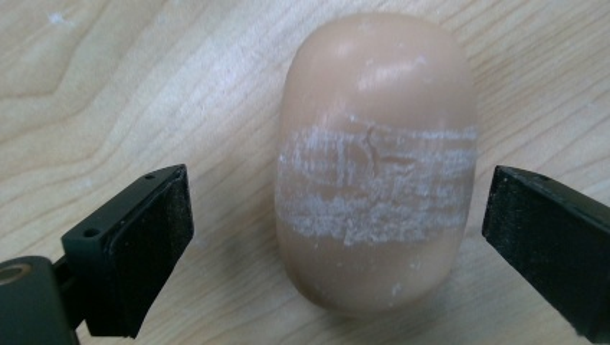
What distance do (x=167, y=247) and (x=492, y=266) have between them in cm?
11.1

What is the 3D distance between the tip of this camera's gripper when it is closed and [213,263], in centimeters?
5.5

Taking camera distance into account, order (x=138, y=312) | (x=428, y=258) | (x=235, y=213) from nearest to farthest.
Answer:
(x=138, y=312) < (x=428, y=258) < (x=235, y=213)

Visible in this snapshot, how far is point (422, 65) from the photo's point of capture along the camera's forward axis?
0.070 metres

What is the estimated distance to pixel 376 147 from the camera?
0.080 m

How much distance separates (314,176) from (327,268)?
0.090ft

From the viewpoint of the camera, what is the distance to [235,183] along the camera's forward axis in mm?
111

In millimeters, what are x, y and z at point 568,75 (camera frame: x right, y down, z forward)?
(85, -32, 100)

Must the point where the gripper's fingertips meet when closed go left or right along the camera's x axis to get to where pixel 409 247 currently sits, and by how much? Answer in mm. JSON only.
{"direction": "right", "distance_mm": 19}

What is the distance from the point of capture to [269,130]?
4.21 inches

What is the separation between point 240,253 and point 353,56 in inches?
3.17

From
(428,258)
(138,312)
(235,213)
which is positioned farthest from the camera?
(235,213)

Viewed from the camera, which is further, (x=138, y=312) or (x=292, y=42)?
(x=292, y=42)

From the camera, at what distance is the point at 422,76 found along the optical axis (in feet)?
0.228

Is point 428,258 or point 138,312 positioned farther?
point 428,258

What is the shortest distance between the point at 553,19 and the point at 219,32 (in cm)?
10.5

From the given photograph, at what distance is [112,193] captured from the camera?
4.48 inches

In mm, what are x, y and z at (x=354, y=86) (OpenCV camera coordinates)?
(12, -21, 77)

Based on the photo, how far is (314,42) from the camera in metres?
0.077

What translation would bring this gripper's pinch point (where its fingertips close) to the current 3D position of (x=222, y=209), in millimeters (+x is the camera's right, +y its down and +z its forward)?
(-40, 11, 2)

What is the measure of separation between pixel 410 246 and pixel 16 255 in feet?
0.479

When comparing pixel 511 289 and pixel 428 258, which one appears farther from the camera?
pixel 511 289

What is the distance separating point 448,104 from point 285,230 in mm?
54

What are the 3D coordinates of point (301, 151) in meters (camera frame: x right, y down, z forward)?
(-0.001, -0.006, 0.083)

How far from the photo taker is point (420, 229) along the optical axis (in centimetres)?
8.5

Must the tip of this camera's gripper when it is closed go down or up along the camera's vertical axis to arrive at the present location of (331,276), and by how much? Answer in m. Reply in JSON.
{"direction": "down", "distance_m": 0.028}

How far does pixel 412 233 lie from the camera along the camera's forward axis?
0.085 m
